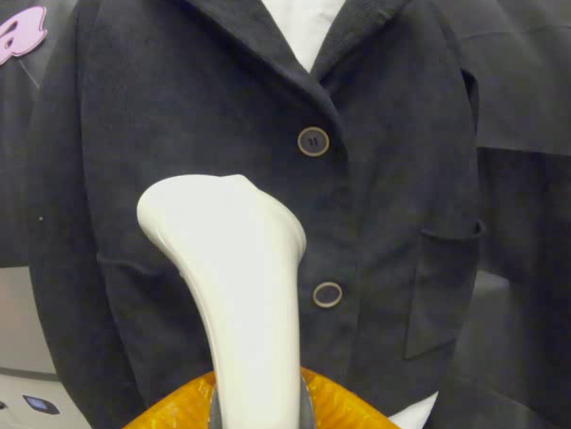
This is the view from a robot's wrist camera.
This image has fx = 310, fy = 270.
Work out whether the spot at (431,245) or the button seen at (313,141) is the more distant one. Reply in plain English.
From the camera's viewpoint, the farther of the spot at (431,245) and the button seen at (313,141) is the spot at (431,245).
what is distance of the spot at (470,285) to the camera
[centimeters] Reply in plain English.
From where the picture was taken, the spot at (470,285) is about 26.8 centimeters away.
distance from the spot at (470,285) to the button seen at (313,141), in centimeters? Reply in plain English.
Taking depth into account, the spot at (470,285) and the button seen at (313,141) are 22.3 centimeters apart.
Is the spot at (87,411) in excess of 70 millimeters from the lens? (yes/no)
Yes.
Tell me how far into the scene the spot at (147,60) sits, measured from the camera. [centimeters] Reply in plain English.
Seen from the camera, the spot at (147,60) lies at a depth of 17.9 centimeters.
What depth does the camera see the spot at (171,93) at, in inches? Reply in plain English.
The spot at (171,93) lies at roughly 7.3 inches from the camera.
